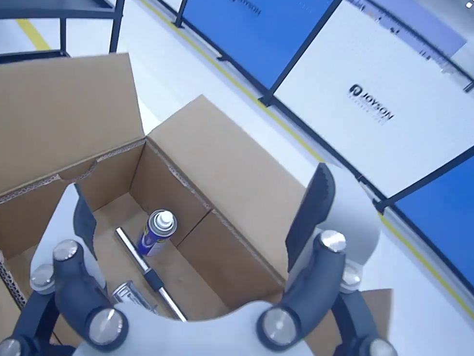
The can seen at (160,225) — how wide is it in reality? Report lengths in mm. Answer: 36 millimeters
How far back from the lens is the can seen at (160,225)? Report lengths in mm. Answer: 323 millimeters
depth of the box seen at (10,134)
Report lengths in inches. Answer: 8.6 inches
